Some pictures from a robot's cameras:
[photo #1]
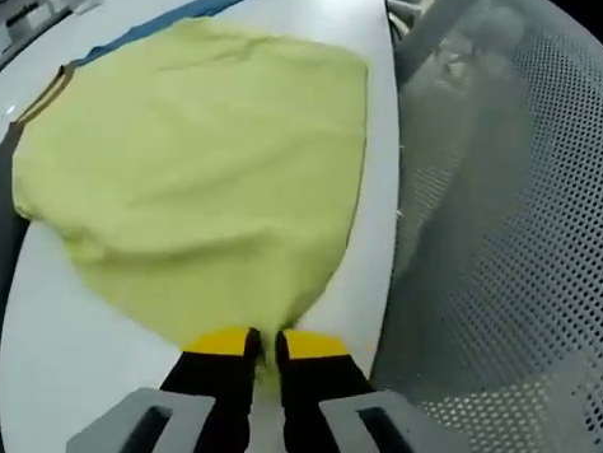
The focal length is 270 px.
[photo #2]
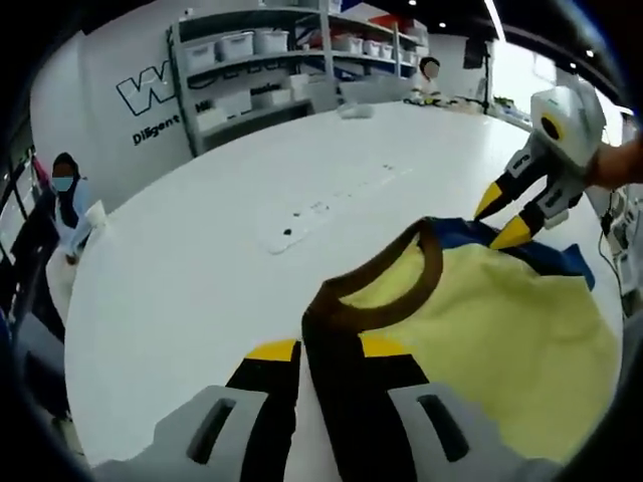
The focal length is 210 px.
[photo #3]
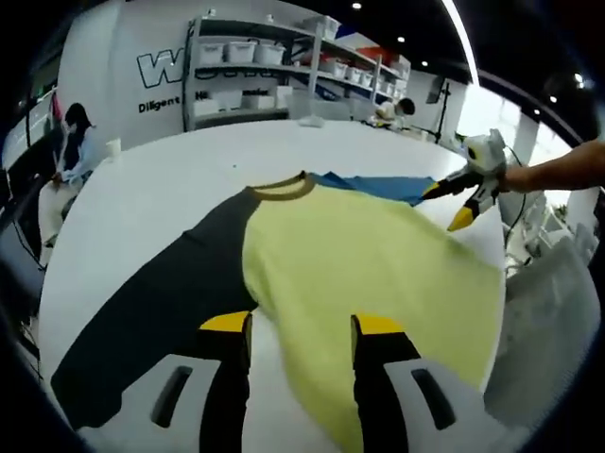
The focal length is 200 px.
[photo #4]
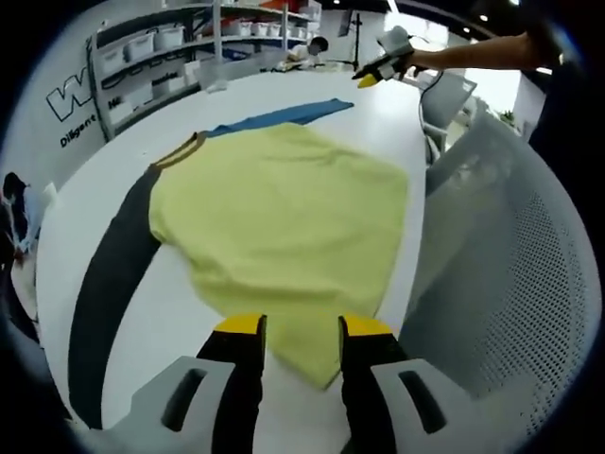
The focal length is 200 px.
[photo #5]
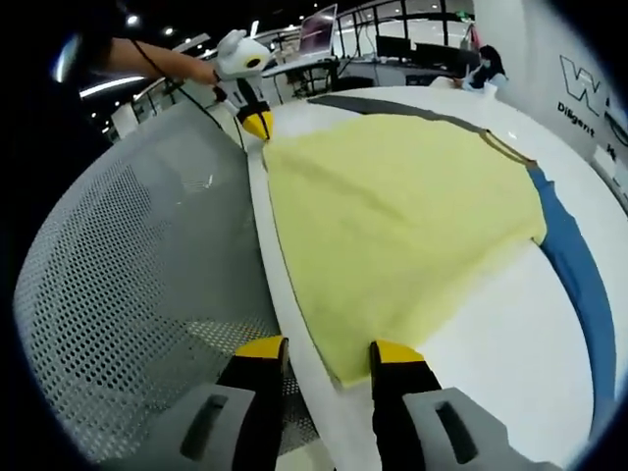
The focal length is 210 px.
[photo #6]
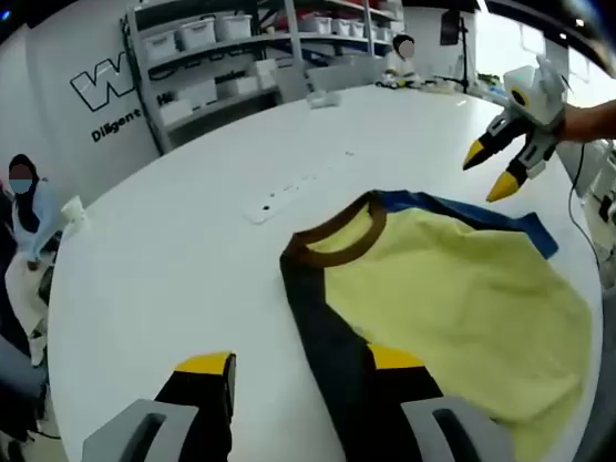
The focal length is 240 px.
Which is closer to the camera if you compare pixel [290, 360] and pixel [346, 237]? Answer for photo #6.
Looking at pixel [290, 360] and pixel [346, 237], the camera sits closer to pixel [290, 360].
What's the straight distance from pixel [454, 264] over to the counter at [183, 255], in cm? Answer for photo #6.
The real-world distance between pixel [454, 264] and the counter at [183, 255] is approximately 35.4 cm.
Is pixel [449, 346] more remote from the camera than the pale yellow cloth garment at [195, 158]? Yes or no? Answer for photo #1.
No
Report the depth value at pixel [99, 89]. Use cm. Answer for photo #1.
Pixel [99, 89] has a depth from the camera of 20.7 cm.
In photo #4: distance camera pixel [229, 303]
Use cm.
The z-distance from the camera to pixel [229, 303] is 15.3 cm.
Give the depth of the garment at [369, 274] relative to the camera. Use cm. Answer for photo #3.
The camera is separated from the garment at [369, 274] by 22.0 cm.
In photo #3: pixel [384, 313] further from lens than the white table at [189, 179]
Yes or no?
No
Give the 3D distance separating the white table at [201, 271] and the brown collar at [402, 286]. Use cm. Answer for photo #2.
The brown collar at [402, 286] lies at a distance from the white table at [201, 271] of about 21.8 cm.
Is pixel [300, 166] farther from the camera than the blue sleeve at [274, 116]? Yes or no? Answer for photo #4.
No
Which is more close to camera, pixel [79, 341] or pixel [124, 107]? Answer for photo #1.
Pixel [79, 341] and pixel [124, 107] differ in depth, and the closer of them is pixel [79, 341].
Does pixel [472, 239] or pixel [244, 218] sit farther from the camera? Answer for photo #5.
As for pixel [472, 239] and pixel [244, 218], the farther away is pixel [244, 218].
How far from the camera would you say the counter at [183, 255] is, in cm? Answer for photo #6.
From the look of it, the counter at [183, 255] is 29.9 cm from the camera.
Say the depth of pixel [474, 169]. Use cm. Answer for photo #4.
Looking through the camera, pixel [474, 169] is about 20.9 cm away.
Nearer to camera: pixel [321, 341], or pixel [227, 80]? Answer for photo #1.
Pixel [321, 341] and pixel [227, 80] differ in depth, and the closer of them is pixel [321, 341].
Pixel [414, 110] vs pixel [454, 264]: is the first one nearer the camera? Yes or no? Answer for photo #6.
No
